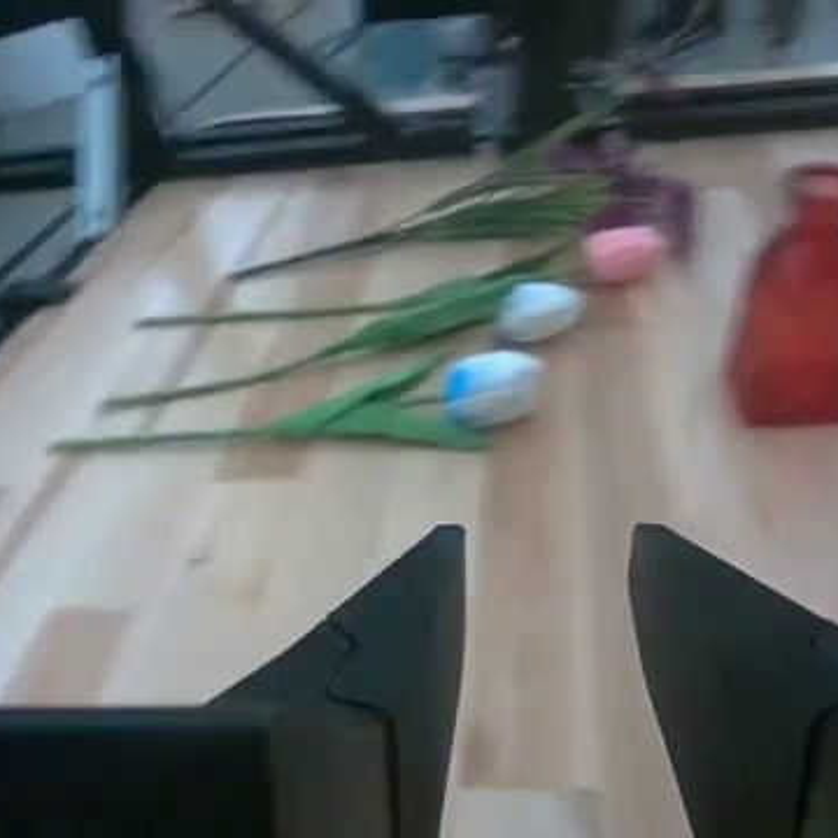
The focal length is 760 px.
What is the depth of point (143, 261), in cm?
55.8
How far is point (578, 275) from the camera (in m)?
0.479
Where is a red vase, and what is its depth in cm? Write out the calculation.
Pixel: (797, 350)
Endpoints: (796, 425), (800, 169)
Span in the image = √((800 − 796)² + (425 − 169)²) = 256 px
True span ≈ 11.4 cm
Depth = focal length × true span / span in the image = 760 × 11.4 / 256 = 33.8 cm
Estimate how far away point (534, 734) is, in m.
0.250
